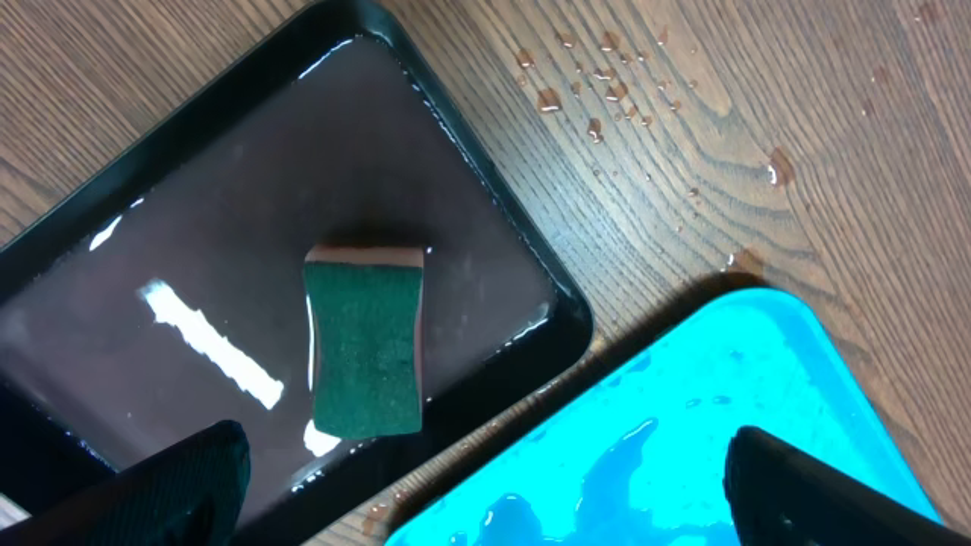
To put the blue plate at pixel (609, 478) where the sponge is, should it go right or left in the photo?
[A] left
[B] right
[A] left
In the photo, is the blue plate at pixel (609, 478) further right or further left than the wet dark tray at pixel (319, 150)?
[A] left
[B] right
[B] right
At a 0.1 m opening, is the sponge narrow enough for the gripper fingers?
[A] No
[B] Yes
[B] Yes
Measured from the sponge, is the blue plate at pixel (609, 478) up or down in the camera frame?
[A] up
[B] down
[B] down
The wet dark tray at pixel (319, 150) remains still. In the picture, must the sponge travel down or up to get to it?
[A] up
[B] down
[A] up
